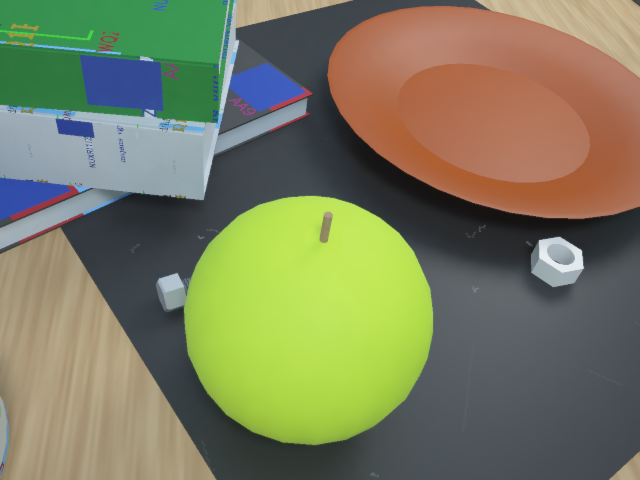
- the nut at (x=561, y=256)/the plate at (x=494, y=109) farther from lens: plate
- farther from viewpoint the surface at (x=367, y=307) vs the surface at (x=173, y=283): surface at (x=173, y=283)
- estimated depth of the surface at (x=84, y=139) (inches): 9.9
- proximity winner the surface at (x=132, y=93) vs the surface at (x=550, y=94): surface at (x=132, y=93)
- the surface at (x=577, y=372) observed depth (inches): 10.0
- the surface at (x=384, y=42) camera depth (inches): 15.1
